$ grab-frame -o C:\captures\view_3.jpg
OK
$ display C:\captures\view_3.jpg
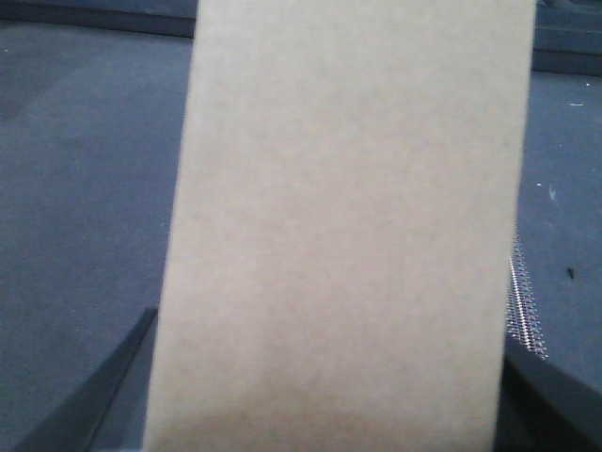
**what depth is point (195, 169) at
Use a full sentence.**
The camera's distance to point (195, 169) comes out to 0.075 m.

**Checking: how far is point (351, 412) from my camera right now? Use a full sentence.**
From the viewpoint of this photo, point (351, 412) is 0.072 m away.

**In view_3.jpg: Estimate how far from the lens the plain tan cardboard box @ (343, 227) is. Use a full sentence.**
Along the camera's viewing axis, the plain tan cardboard box @ (343, 227) is 0.074 m out.

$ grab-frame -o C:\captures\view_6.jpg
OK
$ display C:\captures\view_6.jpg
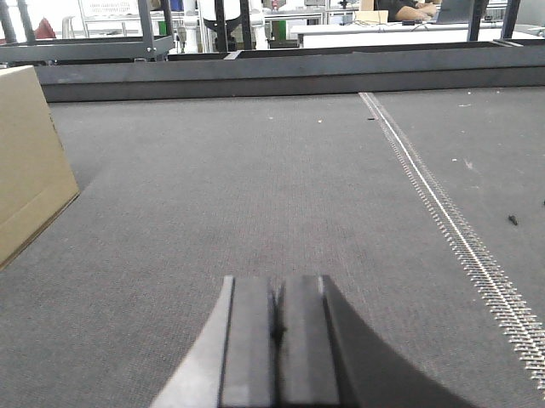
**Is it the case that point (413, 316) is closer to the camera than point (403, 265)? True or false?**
true

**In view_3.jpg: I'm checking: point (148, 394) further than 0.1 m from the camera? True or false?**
false

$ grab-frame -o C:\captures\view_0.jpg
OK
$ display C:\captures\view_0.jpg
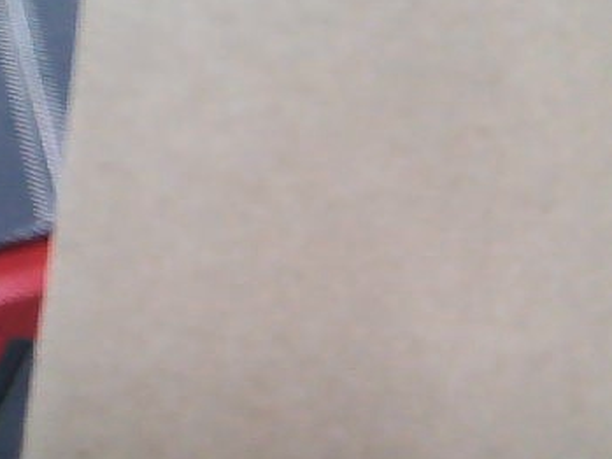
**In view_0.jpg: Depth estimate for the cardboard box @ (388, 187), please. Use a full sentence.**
From where the picture was taken, the cardboard box @ (388, 187) is about 0.075 m away.

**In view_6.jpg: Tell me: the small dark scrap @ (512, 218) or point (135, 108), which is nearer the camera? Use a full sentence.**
Looking at the small dark scrap @ (512, 218) and point (135, 108), what sits nearer the lens is the small dark scrap @ (512, 218).

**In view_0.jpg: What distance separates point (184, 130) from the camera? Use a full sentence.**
The camera's distance to point (184, 130) comes out to 0.074 m.

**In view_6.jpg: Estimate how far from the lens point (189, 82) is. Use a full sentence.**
Point (189, 82) lies at roughly 0.919 m from the camera.

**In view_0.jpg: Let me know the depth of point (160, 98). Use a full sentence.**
The estimated depth of point (160, 98) from the camera is 0.074 m.

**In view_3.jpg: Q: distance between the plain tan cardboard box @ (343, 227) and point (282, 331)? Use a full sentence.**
The actual distance between the plain tan cardboard box @ (343, 227) and point (282, 331) is close to 0.019 m.

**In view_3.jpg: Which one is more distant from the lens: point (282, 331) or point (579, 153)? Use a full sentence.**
Out of point (282, 331) and point (579, 153), the one further from the camera is point (579, 153).

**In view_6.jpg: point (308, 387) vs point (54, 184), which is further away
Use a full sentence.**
Of point (308, 387) and point (54, 184), the one farther from the camera is point (54, 184).

